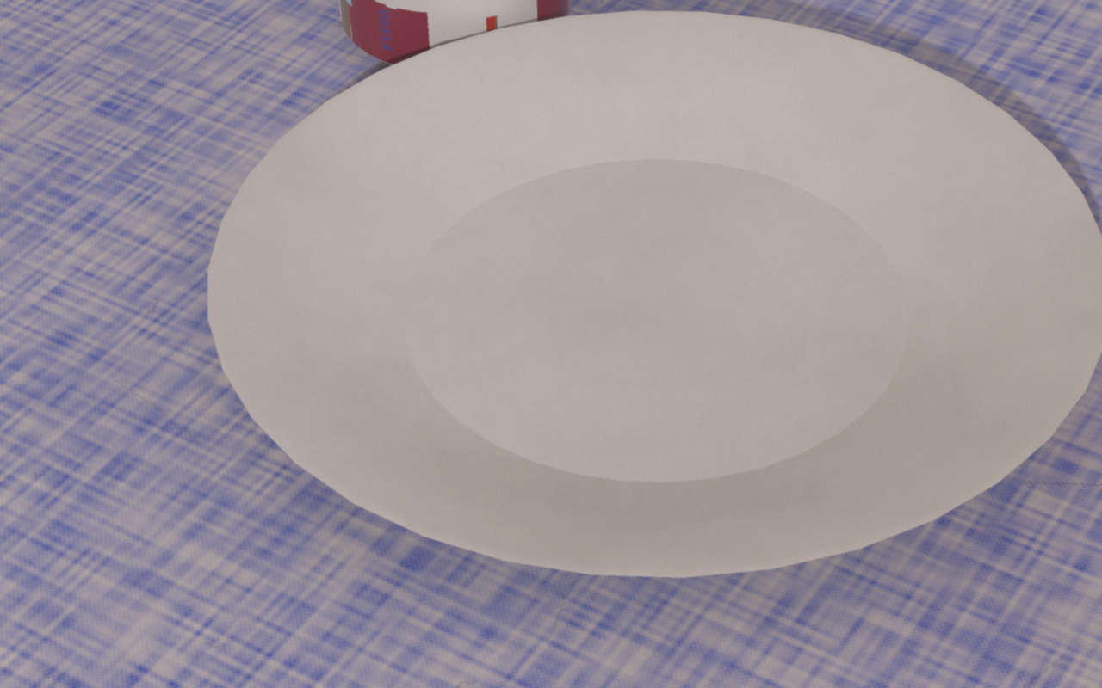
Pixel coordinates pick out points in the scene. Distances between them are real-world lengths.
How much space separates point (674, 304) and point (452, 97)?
0.097 meters

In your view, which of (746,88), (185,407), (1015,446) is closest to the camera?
(1015,446)

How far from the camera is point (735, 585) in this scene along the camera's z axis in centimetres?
55.4

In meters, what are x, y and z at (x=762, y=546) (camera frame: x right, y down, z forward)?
(0.046, 0.044, 0.537)

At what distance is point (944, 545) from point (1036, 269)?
87mm

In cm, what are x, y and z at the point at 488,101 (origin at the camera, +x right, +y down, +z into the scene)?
(-1.7, -6.6, 67.7)

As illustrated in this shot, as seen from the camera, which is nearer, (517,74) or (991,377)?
(991,377)

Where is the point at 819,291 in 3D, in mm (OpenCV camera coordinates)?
(68, -13, 626)

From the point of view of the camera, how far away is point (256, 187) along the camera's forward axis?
0.638 metres

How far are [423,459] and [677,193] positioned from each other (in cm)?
12.7

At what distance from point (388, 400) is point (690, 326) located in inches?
3.15

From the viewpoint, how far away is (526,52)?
687mm

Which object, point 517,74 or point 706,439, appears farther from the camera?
point 517,74

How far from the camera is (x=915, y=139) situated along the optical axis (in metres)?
0.658

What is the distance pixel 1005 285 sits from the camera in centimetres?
61.2

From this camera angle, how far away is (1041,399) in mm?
571

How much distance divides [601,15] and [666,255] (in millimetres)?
91

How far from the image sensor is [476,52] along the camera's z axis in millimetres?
685

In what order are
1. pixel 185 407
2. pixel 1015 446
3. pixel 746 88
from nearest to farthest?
pixel 1015 446 < pixel 185 407 < pixel 746 88

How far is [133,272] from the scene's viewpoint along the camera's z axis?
646 mm

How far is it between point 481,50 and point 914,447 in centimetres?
18.7

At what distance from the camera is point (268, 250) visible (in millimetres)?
623
